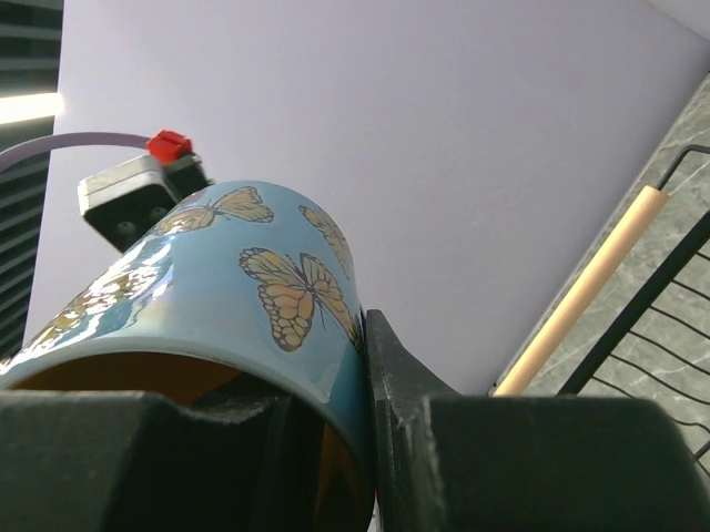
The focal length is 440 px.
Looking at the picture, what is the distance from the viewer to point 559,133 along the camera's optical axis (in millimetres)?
666

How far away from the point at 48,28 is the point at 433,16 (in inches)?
100.90

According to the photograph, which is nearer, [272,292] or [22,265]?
[272,292]

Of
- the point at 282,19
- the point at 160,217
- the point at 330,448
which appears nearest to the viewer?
the point at 330,448

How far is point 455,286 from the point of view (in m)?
0.782

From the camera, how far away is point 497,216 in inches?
28.53

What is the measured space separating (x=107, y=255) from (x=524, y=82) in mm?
764

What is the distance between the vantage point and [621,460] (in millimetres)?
30

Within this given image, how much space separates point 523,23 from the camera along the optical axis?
60.6cm

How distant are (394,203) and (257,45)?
12.31 inches

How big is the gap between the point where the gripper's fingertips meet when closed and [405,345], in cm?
71.0

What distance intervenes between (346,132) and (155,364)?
0.596m

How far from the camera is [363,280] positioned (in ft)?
2.575

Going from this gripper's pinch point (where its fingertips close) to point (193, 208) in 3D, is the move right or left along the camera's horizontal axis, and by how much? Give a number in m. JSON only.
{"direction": "left", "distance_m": 0.042}

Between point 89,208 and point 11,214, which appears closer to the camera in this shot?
point 89,208

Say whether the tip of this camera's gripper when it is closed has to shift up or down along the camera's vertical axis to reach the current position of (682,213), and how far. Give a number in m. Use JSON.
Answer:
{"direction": "up", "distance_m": 0.081}

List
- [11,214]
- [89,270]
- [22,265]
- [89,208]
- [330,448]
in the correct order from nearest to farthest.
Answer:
[330,448]
[89,208]
[89,270]
[11,214]
[22,265]

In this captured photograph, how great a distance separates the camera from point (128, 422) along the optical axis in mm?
33

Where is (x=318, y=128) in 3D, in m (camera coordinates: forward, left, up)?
(0.676, 0.069, 0.211)

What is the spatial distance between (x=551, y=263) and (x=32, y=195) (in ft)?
9.498

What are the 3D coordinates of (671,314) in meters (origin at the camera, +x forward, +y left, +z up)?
(0.499, -0.357, -0.059)

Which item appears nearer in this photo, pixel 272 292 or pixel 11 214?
pixel 272 292

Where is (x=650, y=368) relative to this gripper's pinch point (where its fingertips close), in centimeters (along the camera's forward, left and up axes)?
(34.9, -33.8, -10.3)

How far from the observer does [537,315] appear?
0.800 meters

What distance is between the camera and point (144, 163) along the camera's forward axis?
0.722ft

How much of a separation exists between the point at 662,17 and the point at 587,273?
48.8 cm

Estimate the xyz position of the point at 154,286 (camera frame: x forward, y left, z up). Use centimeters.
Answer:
(8.5, 4.1, -0.4)
